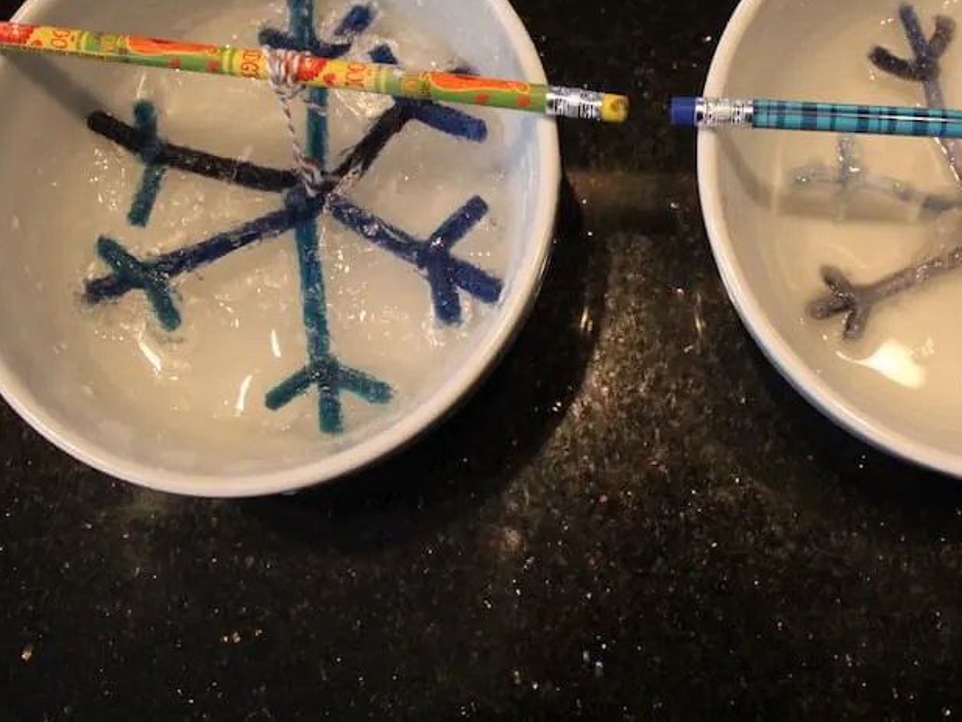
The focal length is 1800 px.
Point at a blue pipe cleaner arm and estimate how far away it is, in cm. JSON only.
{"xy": [186, 261], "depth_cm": 50.4}
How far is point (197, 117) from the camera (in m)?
0.52
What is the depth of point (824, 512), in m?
0.50
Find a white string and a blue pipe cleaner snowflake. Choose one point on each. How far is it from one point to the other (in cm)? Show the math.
White string: at (286, 102), depth ≈ 47.7 cm
Blue pipe cleaner snowflake: at (298, 214), depth ≈ 50.9 cm
Offset in the image plane ≈ 3.0 cm
Depth offset = 50.9 - 47.7 = 3.2 cm
Total distance = sqrt(offset in the image plane^2 + depth offset^2) = sqrt(3.0^2 + 3.2^2) = 4.4 cm
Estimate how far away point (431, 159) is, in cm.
51.0
